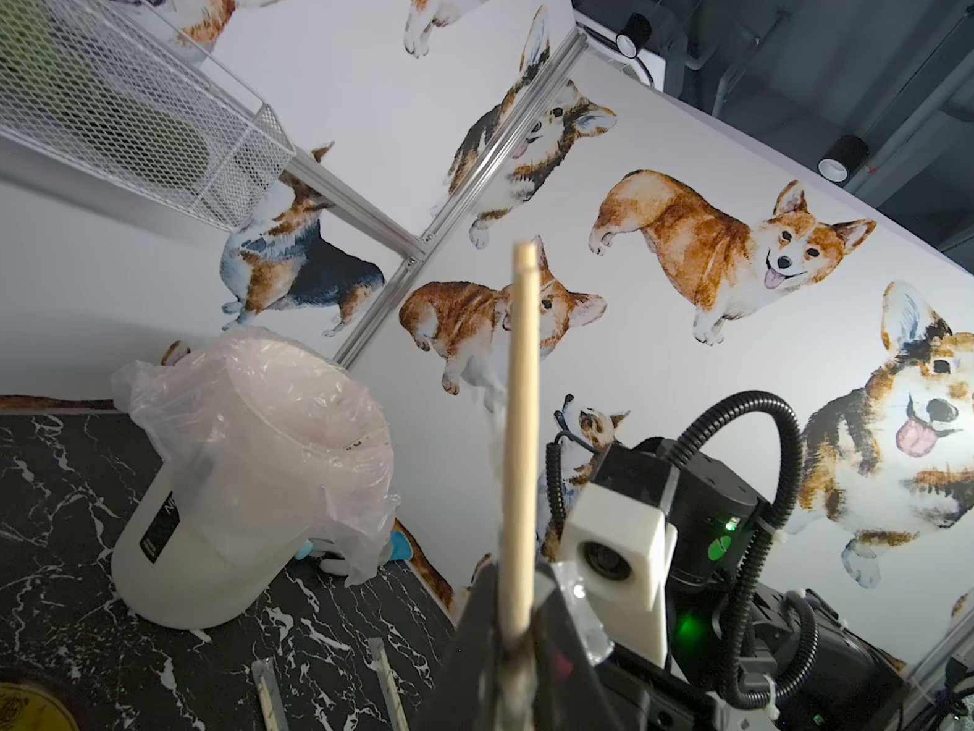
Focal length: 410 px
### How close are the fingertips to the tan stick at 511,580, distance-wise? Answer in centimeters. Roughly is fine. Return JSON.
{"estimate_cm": 1}

